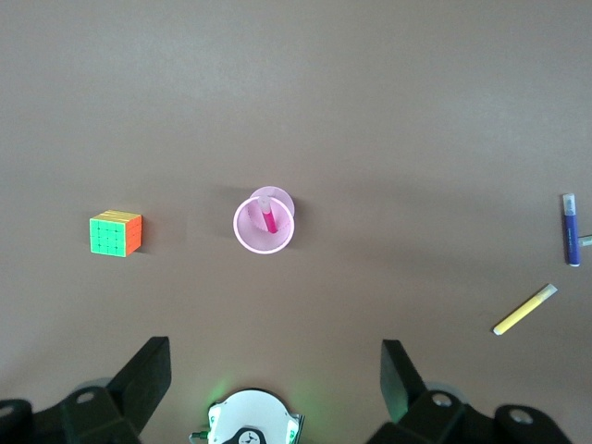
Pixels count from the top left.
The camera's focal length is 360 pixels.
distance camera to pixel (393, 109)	57.4 cm
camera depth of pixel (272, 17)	54.2 cm
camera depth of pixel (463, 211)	61.5 cm
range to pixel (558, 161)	58.6 cm
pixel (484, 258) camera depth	63.8 cm
